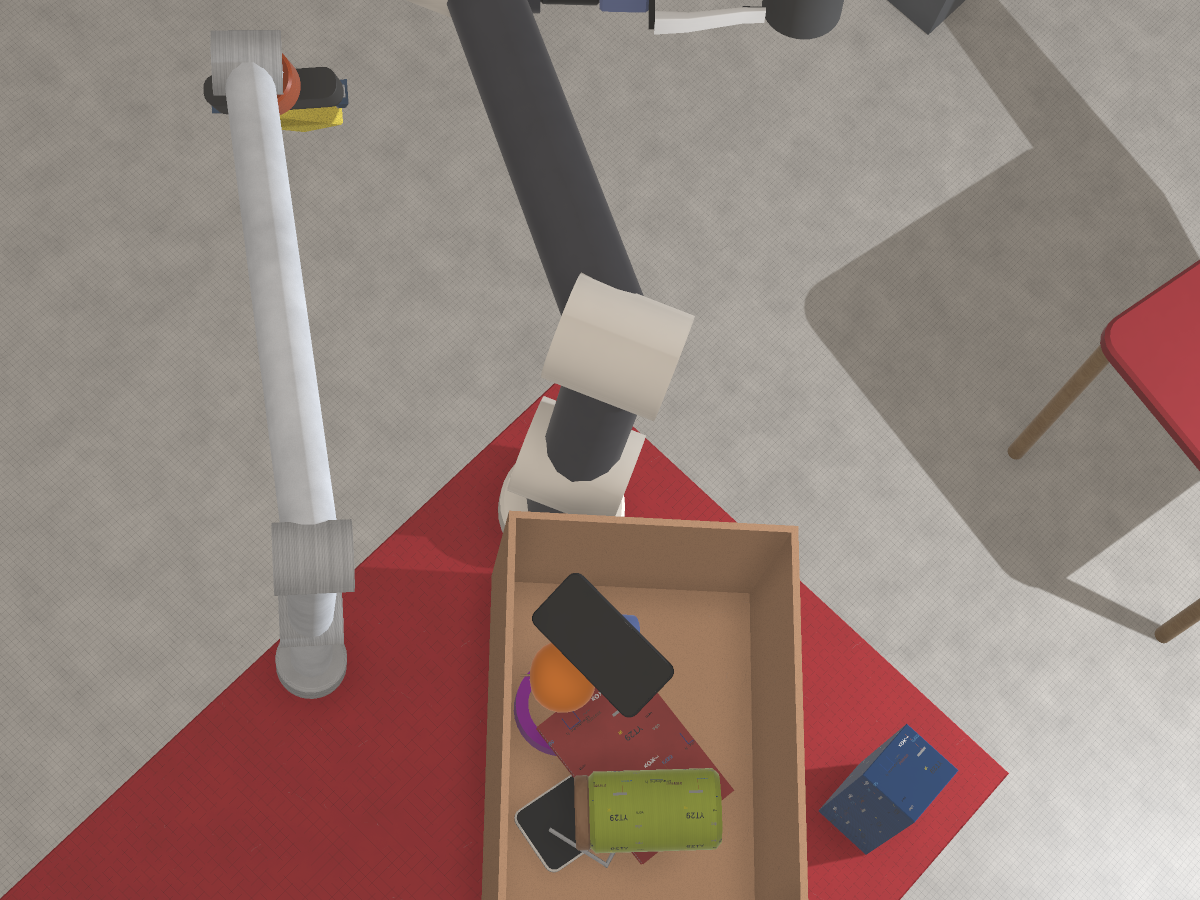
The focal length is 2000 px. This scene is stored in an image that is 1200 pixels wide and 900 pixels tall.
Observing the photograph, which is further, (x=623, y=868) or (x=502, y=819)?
(x=623, y=868)

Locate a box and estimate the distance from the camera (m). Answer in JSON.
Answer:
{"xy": [888, 790], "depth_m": 2.011}

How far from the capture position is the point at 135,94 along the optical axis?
336.2cm

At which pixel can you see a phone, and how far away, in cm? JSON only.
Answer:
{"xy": [602, 645], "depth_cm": 205.7}

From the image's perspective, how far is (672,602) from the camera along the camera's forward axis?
2.254 meters

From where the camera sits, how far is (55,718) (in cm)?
297.6

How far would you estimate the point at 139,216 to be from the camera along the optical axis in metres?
3.283

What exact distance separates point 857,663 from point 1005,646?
3.350 feet

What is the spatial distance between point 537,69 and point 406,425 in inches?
49.49

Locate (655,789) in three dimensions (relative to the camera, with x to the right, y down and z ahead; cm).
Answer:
(5.7, 34.7, 204.9)

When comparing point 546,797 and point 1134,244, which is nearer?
point 546,797

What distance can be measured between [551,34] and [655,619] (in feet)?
5.151

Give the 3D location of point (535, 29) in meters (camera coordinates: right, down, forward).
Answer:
(-0.067, -0.435, 2.073)

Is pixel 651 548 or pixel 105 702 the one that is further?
pixel 105 702

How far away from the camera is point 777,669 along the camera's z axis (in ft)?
6.885

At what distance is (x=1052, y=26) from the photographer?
3.655m

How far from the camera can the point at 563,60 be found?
3494 millimetres

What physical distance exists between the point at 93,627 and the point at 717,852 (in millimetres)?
1259

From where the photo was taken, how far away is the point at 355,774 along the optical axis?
2142mm
